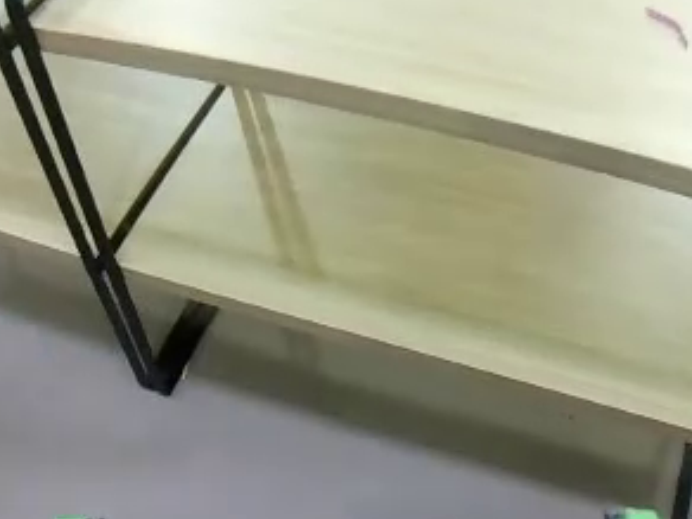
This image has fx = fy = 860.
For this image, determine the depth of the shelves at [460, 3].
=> 36.9 cm
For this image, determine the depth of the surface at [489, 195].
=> 53.9 cm
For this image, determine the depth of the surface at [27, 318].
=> 68.6 cm
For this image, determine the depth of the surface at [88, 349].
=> 66.7 cm
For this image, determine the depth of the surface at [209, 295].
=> 50.4 cm
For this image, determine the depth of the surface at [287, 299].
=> 49.6 cm
